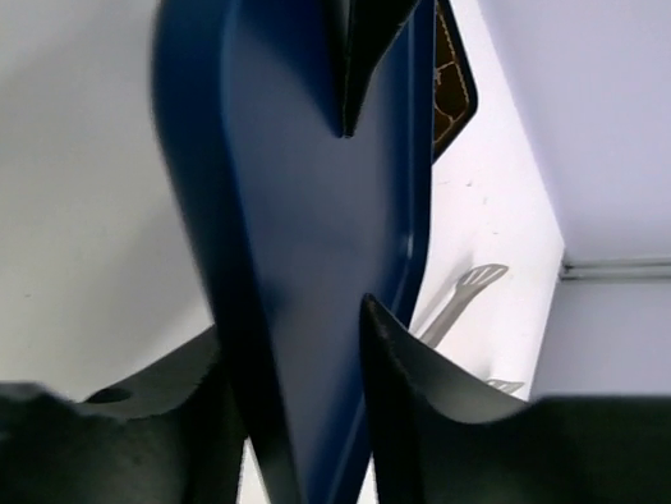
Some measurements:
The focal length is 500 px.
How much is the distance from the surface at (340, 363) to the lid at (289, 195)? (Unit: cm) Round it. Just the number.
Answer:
8
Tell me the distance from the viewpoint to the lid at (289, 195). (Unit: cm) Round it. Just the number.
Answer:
12
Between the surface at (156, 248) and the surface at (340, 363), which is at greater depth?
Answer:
surface at (156, 248)
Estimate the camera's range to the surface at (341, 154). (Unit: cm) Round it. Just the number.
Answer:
15
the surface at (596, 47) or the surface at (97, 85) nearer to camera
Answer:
surface at (97, 85)
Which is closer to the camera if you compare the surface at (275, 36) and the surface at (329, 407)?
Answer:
surface at (275, 36)
